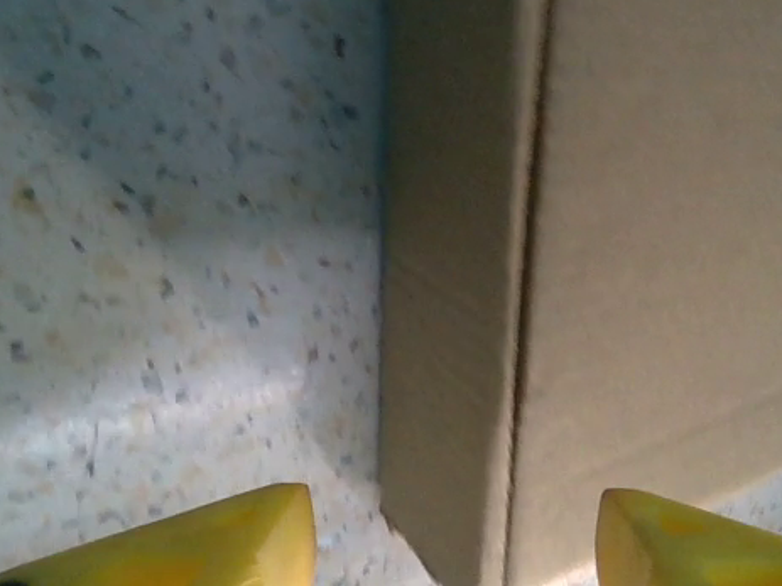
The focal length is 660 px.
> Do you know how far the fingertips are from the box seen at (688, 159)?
Approximately 7.3 cm
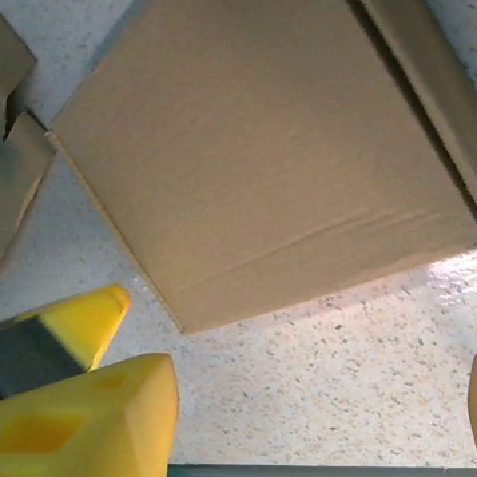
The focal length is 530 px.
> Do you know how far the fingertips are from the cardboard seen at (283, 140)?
Approximately 11.7 cm
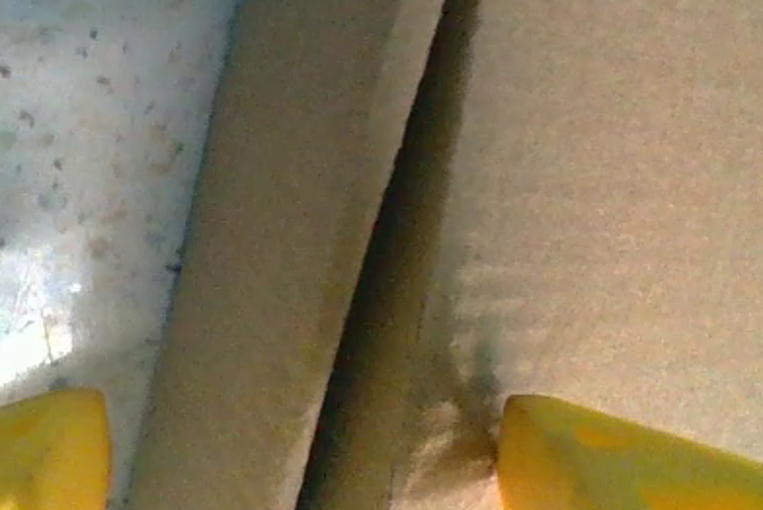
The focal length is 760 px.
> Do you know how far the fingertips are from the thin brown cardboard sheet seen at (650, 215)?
Approximately 5.8 cm
